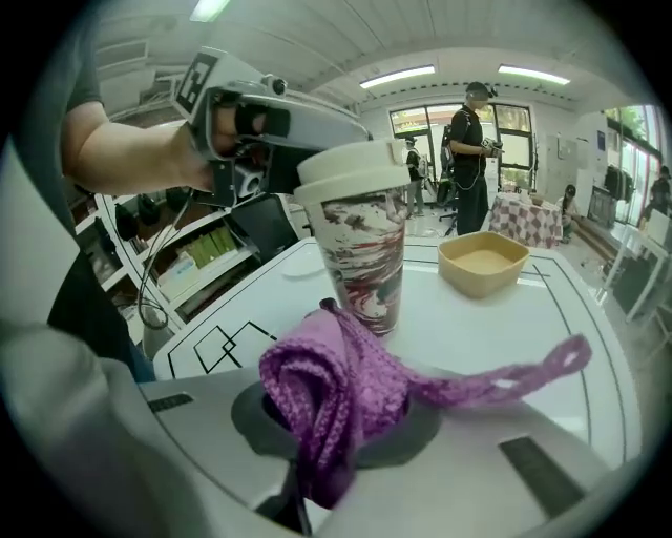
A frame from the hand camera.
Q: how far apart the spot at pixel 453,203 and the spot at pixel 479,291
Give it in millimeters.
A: 3048
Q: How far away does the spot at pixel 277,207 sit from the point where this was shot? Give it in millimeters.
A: 1549
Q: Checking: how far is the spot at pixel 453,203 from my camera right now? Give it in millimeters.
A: 2300
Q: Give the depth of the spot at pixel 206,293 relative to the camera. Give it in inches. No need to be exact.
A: 64
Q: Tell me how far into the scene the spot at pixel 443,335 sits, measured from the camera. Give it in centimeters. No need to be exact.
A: 17
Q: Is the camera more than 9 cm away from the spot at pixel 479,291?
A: yes
